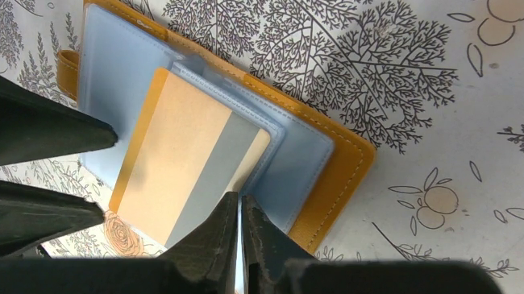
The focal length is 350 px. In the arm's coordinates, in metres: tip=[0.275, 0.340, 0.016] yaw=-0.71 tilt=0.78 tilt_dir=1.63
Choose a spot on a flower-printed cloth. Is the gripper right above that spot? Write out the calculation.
Flower-printed cloth: pixel (422, 47)
Going straight down, the gripper lands at: (252, 191)
Gap right in the picture ≈ 0.060 m
Gap up in the picture ≈ 0.062 m
Picture right, in the arm's axes = (cos(yaw), sin(yaw)) = (cos(-0.71), sin(-0.71)) = (0.758, -0.652)
Picture up, in the arm's axes = (-sin(yaw), cos(yaw)) = (0.652, 0.758)
Move = gap right · picture right + gap up · picture up = 0.060 · (0.758, -0.652) + 0.062 · (0.652, 0.758) = (0.086, 0.008) m
Target = tip + move = (0.275, 0.340) + (0.086, 0.008) = (0.361, 0.348) m
Length of the move = √(0.086² + 0.008²) = 0.086 m
Lined up (within 0.02 m)? 0.086 ≥ 0.02, so no
